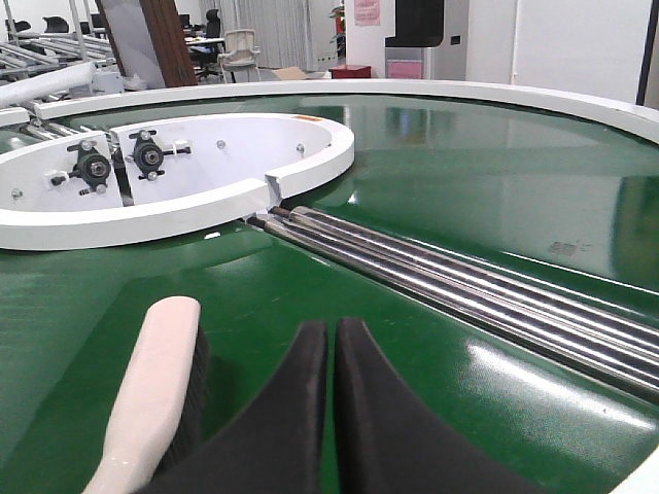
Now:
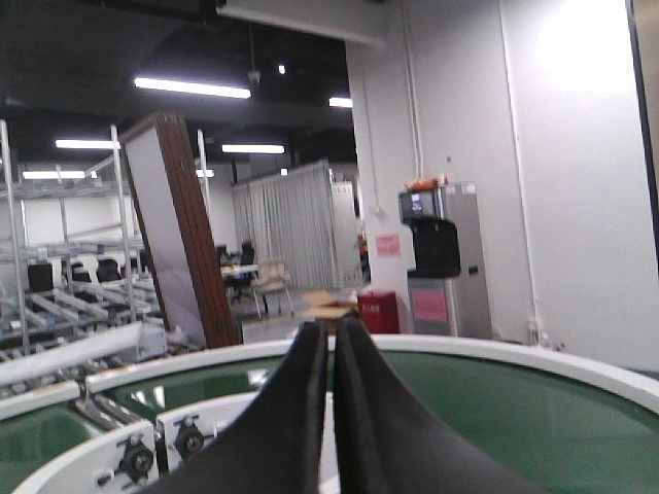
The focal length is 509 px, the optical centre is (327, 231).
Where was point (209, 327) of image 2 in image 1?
[168, 73]
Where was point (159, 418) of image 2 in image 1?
[112, 130]
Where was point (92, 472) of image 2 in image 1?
[44, 172]
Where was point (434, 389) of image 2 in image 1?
[402, 118]
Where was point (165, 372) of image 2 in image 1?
[121, 105]
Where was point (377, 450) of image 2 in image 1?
on the gripper
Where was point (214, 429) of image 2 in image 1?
[173, 147]
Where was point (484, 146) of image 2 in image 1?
out of view
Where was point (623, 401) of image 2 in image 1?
[593, 124]
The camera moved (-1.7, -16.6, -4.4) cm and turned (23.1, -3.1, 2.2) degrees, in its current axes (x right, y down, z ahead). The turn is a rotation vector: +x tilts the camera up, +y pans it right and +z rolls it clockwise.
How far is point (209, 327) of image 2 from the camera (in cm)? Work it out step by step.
Same point in image 1: (168, 73)
Lens distortion: small
With the camera's turn undone = (168, 73) rotated by (-23.1, 3.1, -2.2) degrees = (202, 289)
Disparity in y = 289 - 327 = -38 px
Pixels from centre = 289 - 231 = 58 px
Depth = (focal length · move down - pixels from centre · move ahead) / disparity = (509 · (-16.6) - 58 · (-4.4)) / (-38) = (-8449.4 - (-255.2)) / (-38) = -8194.2 / (-38) = 215.6 cm
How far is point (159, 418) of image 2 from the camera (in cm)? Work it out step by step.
Same point in image 1: (112, 130)
Lens distortion: small
With the camera's turn undone = (112, 130) rotated by (-23.1, 3.1, -2.2) degrees = (143, 346)
Disparity in y = 346 - 418 = -72 px
Pixels from centre = 346 - 231 = 115 px
Depth = (focal length · move down - pixels from centre · move ahead) / disparity = (509 · (-16.6) - 115 · (-4.4)) / (-72) = (-8449.4 - (-506)) / (-72) = -7943.4 / (-72) = 110.3 cm
